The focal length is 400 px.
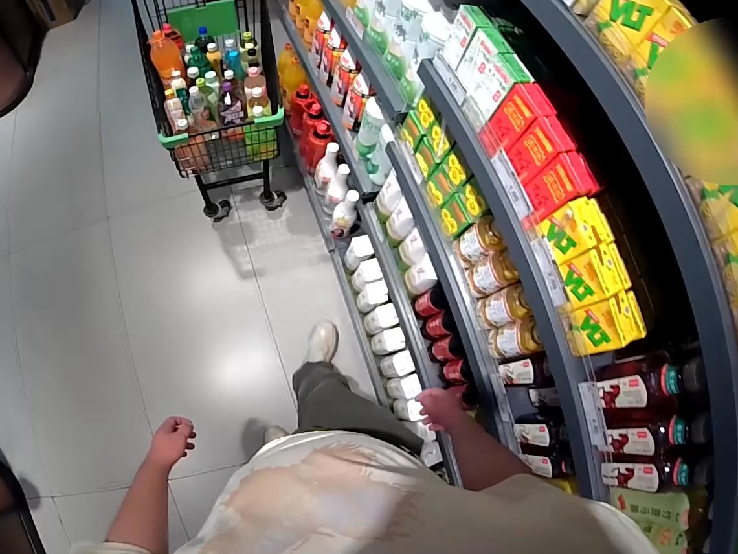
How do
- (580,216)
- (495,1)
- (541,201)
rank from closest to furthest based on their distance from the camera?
1. (580,216)
2. (541,201)
3. (495,1)

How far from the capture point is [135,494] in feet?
1.478

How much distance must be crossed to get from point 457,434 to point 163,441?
0.521 m

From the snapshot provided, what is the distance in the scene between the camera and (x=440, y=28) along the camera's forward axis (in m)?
0.597

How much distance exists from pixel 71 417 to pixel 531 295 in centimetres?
163.6

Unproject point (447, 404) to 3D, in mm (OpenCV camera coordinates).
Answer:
(157, 243, 732)

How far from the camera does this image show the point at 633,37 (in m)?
0.284

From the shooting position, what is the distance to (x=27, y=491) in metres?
1.047

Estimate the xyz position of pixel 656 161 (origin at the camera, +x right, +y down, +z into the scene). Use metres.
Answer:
(0.294, -0.108, 0.308)

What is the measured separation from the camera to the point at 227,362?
1.445 meters

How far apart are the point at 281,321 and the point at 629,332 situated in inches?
50.76

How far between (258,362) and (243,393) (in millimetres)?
134

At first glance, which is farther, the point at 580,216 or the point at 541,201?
the point at 541,201

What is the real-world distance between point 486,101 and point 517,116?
0.217ft

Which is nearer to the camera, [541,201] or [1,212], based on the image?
[541,201]

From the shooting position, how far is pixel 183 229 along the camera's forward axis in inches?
62.57

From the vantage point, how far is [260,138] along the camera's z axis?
108.9cm

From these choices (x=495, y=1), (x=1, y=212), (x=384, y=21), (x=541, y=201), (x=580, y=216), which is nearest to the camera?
(x=580, y=216)

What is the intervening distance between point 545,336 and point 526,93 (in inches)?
13.65

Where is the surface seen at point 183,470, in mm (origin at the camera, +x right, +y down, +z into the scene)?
(-714, 798, 1345)

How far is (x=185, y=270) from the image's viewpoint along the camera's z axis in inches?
59.10

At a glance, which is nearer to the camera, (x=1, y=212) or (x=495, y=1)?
(x=495, y=1)

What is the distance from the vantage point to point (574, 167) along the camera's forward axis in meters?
0.461
